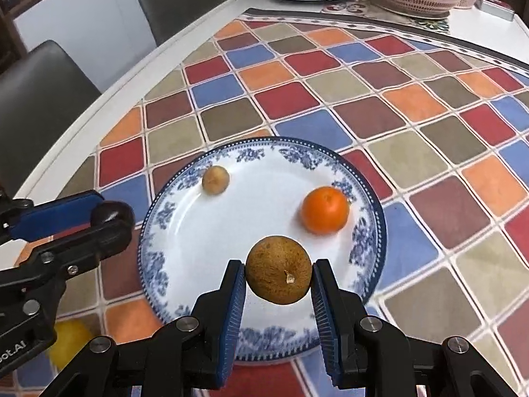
Q: If the two objects were actually the same size, which would look bigger in the image, the brown round fruit seen at 277,269 or the orange seen at 325,206?
A: the brown round fruit
Q: If depth keying removed only the more distant of the orange seen at 325,206 and the brown round fruit seen at 277,269, would the brown round fruit seen at 277,269 disappear from the picture?
A: no
